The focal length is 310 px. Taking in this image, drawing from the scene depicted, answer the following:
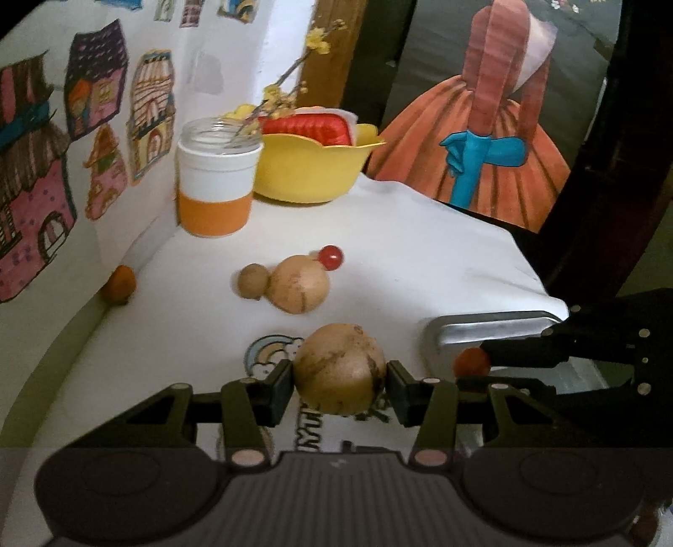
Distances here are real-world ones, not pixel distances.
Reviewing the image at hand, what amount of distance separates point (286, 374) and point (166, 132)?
22.8 centimetres

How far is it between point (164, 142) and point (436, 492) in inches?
11.42

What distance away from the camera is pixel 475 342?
0.26 metres

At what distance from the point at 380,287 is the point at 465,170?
23.93 inches

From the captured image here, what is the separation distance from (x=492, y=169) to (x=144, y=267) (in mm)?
814

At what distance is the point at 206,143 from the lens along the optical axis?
236 mm

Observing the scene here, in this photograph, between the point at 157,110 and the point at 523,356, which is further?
the point at 157,110

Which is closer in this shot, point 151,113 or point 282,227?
point 151,113

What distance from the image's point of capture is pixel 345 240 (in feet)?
1.14

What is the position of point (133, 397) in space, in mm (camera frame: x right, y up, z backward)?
(-125, -64, -152)

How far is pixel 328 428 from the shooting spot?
0.577 ft

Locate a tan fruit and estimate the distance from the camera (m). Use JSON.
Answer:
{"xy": [338, 368], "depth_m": 0.135}

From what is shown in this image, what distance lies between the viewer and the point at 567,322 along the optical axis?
0.496 feet

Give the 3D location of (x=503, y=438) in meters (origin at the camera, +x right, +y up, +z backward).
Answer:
(0.039, -0.034, -0.060)

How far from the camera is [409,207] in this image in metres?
0.47

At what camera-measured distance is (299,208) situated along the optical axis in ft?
1.25

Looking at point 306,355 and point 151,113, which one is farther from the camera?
point 151,113

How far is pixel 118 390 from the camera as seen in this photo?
0.15 meters
